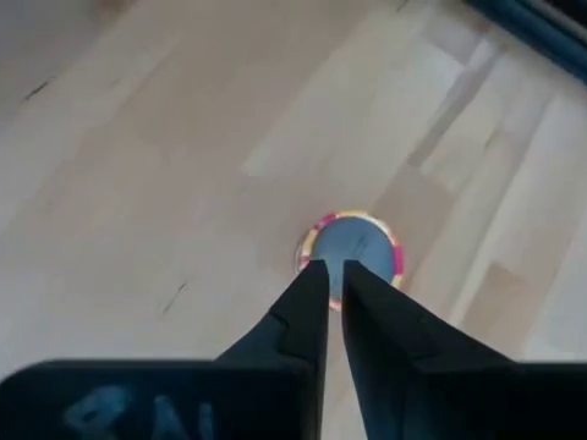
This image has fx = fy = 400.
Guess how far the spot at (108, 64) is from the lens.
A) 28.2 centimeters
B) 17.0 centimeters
A)
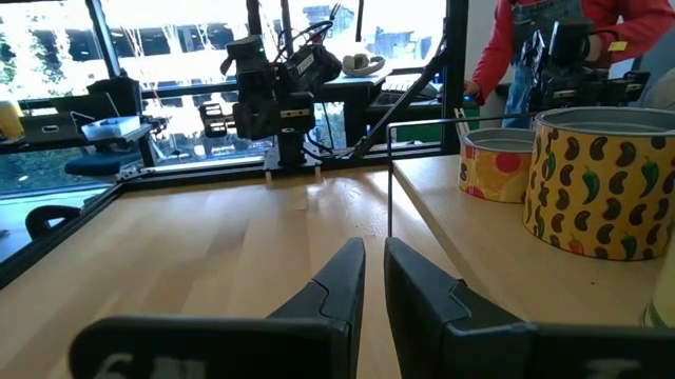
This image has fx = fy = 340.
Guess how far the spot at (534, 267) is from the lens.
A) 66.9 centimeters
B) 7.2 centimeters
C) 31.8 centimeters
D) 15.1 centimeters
D)
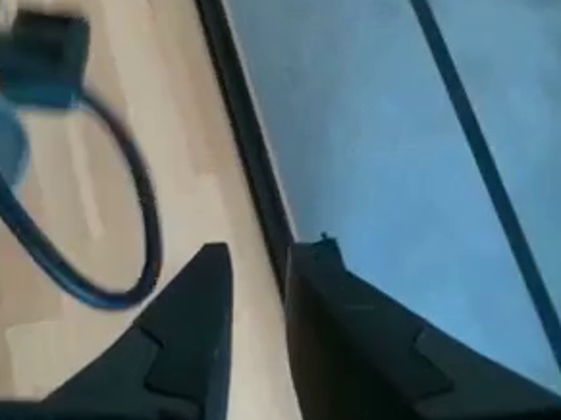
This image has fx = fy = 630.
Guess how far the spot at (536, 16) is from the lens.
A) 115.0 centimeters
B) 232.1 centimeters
B)
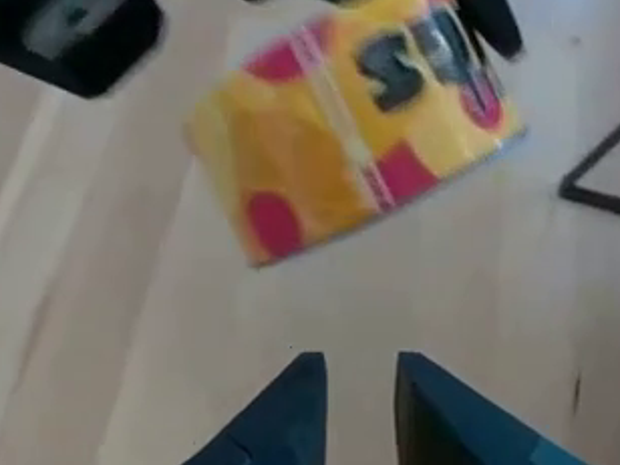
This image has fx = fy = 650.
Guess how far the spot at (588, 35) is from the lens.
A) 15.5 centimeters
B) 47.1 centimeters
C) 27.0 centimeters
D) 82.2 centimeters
B)
